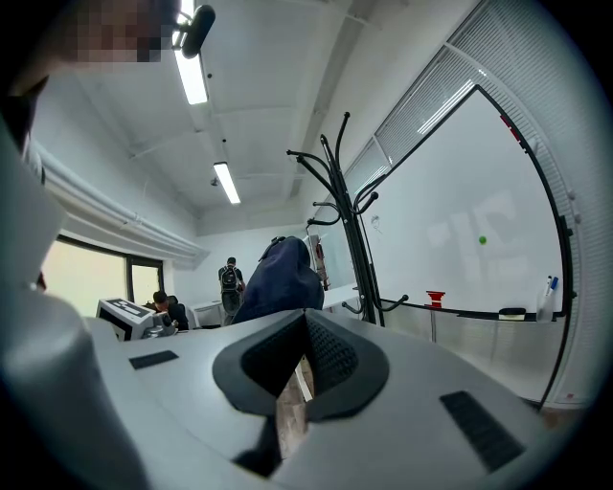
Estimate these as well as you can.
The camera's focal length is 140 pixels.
<question>From the camera's viewpoint, is the spot at (176, 280) closer in than the coat stand at (350, 221)? Answer yes or no.</question>
<answer>No</answer>
<question>Which lies at the greater depth: the spot at (192, 286) or the spot at (324, 132)?</question>
<answer>spot at (192, 286)</answer>
<question>Estimate how far the spot at (192, 286) lies from the coat stand at (350, 221) in the physical scene. [m] Number only.</question>
<answer>4.37</answer>
<question>Which is the closer of the two, the spot at (294, 209) or the spot at (321, 146)?</question>
<answer>spot at (321, 146)</answer>
<question>distance camera the spot at (226, 242)
[m] Number only.</question>
<answer>3.56</answer>
<question>Depth of the spot at (321, 128) from the viewer? [m] Number only.</question>
<answer>2.21</answer>
